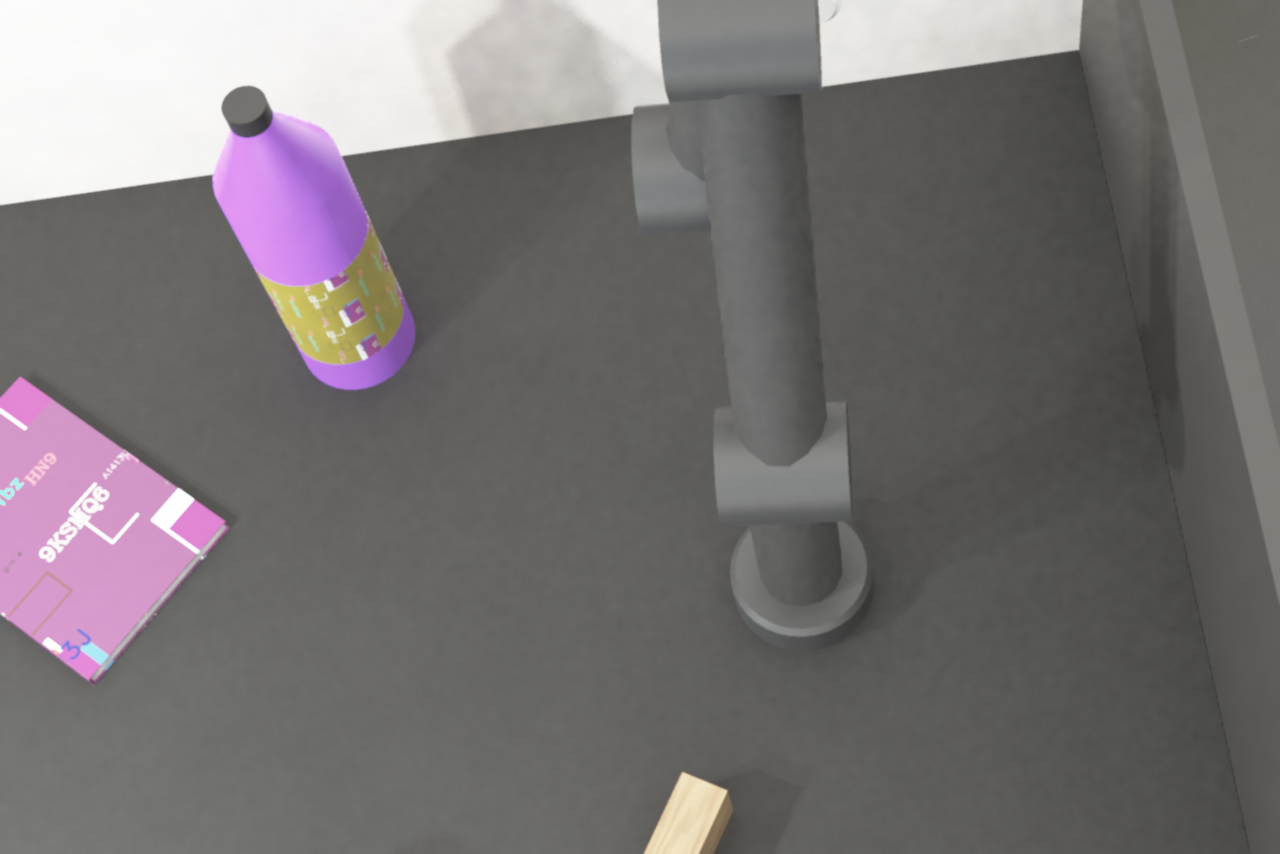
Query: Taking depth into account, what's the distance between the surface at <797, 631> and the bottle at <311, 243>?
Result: 42 cm
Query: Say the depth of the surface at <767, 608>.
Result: 154 cm
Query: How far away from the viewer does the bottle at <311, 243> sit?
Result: 152 cm
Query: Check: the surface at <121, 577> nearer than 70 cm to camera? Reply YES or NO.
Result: NO
